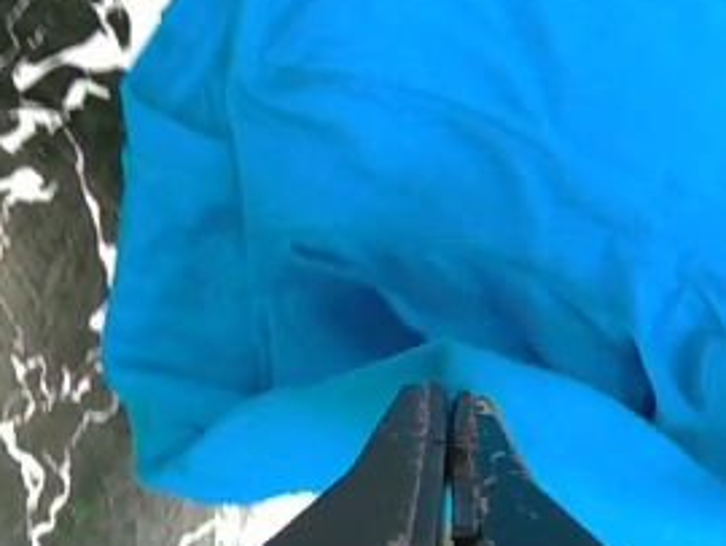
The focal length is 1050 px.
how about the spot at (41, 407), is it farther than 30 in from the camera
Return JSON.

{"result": false}

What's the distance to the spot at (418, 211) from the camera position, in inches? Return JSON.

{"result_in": 13.8}

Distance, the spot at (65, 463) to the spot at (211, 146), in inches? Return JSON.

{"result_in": 4.3}

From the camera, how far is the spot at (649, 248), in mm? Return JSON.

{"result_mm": 367}

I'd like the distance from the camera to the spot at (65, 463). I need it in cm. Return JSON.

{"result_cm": 33.9}

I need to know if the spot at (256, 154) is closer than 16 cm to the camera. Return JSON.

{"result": false}

